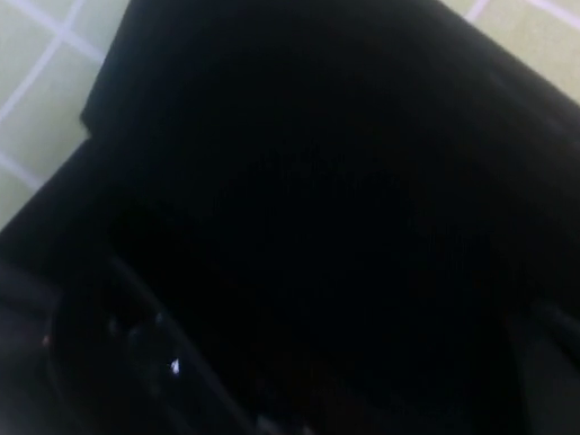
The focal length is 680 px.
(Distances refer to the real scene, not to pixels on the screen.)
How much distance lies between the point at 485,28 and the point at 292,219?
76 mm

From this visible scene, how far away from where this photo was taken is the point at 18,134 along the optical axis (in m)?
0.205

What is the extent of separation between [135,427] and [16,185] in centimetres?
8.5

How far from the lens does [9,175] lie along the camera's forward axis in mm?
203

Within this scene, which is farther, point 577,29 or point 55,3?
point 55,3

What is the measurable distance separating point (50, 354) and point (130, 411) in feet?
0.079

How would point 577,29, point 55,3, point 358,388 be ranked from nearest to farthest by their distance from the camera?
point 358,388, point 577,29, point 55,3

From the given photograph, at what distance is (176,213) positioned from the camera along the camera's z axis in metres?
0.175

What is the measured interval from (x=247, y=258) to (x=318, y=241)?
0.018 meters

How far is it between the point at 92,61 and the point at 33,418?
0.344ft

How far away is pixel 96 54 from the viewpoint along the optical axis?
20.5 centimetres

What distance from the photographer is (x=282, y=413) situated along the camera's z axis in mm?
162

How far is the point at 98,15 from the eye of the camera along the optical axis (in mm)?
206

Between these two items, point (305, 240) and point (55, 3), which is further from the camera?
point (55, 3)

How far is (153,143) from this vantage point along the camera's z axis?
0.589ft

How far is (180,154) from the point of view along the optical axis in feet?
0.585

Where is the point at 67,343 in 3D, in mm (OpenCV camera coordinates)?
(-54, 31, 165)

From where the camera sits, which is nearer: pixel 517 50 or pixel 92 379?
pixel 92 379

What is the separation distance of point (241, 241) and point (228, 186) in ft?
0.049

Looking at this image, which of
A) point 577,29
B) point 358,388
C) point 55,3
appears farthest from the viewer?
point 55,3

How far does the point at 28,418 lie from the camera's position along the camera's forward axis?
0.508 ft

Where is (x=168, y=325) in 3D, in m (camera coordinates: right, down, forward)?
(-0.030, 0.027, 0.168)

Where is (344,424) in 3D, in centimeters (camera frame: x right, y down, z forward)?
(1.3, 4.8, 16.0)
